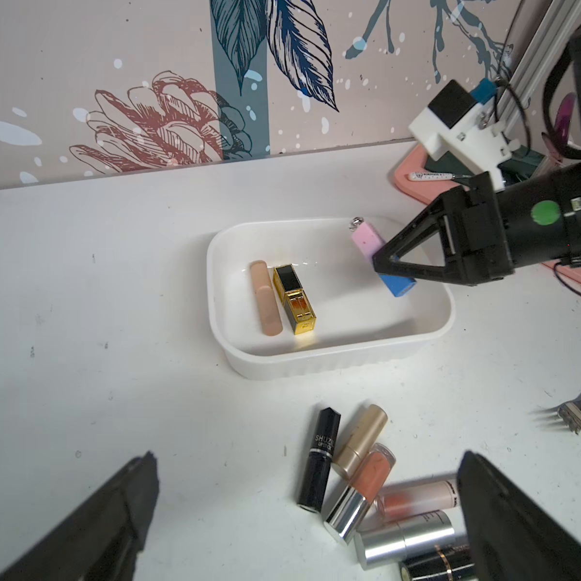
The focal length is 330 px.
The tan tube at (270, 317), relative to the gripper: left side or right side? left
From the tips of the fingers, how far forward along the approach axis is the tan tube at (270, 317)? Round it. Estimated 9 inches.
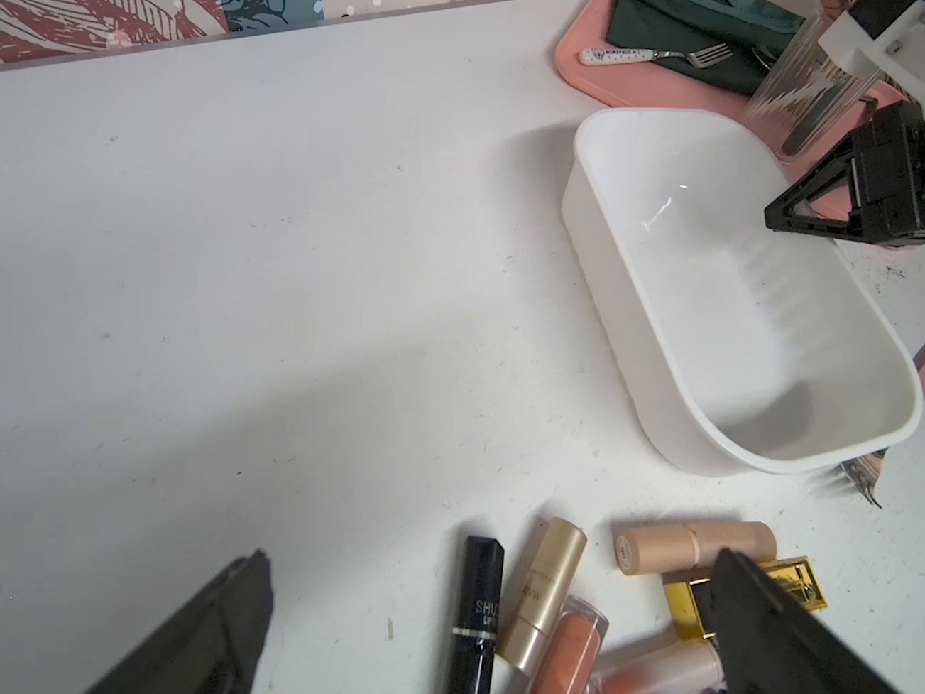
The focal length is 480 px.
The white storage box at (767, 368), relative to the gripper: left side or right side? right
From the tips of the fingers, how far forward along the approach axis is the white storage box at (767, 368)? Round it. Estimated 9 inches.
